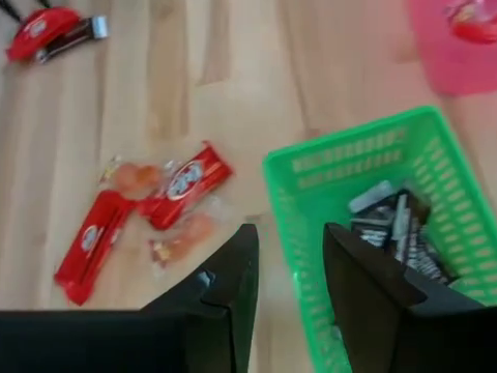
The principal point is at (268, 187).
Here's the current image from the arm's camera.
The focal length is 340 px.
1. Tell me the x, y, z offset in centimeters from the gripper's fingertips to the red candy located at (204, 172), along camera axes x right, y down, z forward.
(-5.9, -2.9, 15.7)
